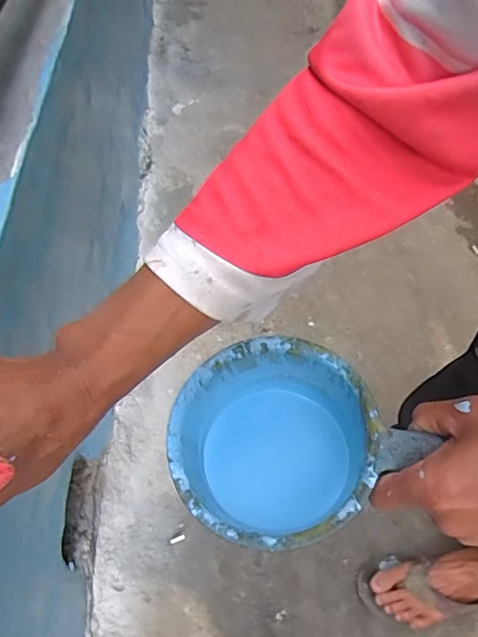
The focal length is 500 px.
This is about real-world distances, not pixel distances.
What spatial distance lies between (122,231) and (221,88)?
0.942 meters

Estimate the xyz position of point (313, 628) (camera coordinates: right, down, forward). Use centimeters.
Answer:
(12.0, 50.0, 80.0)

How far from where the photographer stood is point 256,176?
0.261 m

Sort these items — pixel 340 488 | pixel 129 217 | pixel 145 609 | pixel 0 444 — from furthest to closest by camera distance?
pixel 129 217
pixel 145 609
pixel 340 488
pixel 0 444

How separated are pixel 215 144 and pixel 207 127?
9.9 cm

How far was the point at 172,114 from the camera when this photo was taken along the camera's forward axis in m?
1.692

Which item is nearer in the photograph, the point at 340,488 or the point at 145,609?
the point at 340,488

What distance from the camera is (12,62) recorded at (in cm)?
64.9

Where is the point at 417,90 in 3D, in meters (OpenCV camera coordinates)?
(0.083, -0.106, 0.233)

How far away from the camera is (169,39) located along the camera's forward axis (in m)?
2.059

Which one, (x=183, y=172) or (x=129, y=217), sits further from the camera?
(x=183, y=172)

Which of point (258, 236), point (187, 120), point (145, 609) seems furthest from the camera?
point (187, 120)

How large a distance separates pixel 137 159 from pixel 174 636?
3.987 feet

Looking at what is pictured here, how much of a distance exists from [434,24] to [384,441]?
9.15 inches

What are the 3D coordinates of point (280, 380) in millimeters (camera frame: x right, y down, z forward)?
(34, 52, 414)

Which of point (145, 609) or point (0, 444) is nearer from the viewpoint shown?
point (0, 444)

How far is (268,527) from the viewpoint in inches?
14.45

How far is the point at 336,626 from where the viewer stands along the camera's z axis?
803mm

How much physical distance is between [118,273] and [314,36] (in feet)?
5.681

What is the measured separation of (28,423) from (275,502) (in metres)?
0.211

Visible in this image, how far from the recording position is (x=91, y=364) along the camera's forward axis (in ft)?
0.866

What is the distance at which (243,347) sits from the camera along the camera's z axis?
0.367 metres

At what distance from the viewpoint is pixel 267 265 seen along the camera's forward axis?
0.269m
